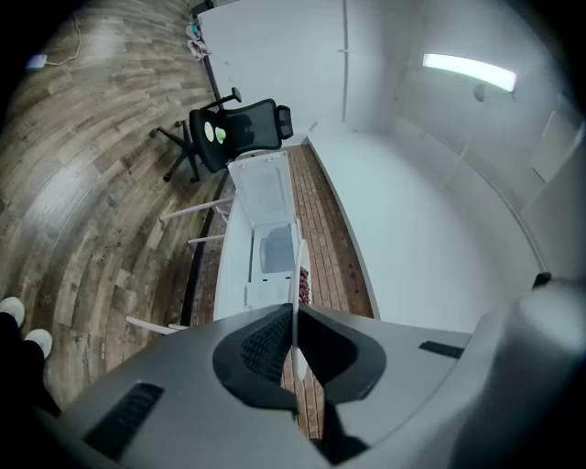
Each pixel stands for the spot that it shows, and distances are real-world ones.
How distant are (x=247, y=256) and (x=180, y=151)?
122.5cm

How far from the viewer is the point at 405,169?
1.46 m

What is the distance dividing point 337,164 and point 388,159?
0.84m

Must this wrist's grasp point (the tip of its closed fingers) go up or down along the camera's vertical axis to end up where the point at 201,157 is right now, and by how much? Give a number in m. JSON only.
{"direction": "up", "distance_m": 0.621}

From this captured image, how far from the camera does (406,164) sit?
1.54 meters

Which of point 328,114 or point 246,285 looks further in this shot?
point 328,114

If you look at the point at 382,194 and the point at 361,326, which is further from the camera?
the point at 382,194

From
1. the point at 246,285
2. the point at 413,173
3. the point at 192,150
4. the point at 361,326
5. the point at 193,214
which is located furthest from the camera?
the point at 413,173

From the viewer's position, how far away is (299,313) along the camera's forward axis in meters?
0.10

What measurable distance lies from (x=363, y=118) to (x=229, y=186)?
9.293 ft

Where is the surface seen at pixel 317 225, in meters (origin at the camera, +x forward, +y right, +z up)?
(1.247, 0.218, 0.082)

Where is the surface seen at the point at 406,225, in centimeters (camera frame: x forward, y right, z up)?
(98.0, 96.3, 7.6)

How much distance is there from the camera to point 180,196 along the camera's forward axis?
103.2 centimetres

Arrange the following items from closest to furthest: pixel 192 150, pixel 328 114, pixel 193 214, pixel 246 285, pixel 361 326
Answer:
pixel 361 326
pixel 246 285
pixel 192 150
pixel 193 214
pixel 328 114

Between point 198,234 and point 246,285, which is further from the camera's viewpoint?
point 198,234

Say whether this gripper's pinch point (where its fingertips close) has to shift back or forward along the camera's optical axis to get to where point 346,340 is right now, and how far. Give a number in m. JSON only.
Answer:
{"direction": "back", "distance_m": 0.054}

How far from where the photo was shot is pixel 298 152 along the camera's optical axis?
224.1cm

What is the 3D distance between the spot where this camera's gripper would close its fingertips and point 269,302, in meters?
0.45

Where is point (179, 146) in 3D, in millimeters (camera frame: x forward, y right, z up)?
(881, -992, 777)

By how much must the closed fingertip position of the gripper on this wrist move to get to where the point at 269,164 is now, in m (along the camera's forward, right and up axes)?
(0.409, -0.104, 0.338)

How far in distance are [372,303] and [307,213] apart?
0.95m

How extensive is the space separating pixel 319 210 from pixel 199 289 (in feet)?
4.28

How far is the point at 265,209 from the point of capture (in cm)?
68.6

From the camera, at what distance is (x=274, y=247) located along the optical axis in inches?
38.00

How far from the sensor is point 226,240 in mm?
470

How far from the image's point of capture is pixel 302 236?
119.2 centimetres

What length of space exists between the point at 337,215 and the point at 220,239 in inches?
45.04
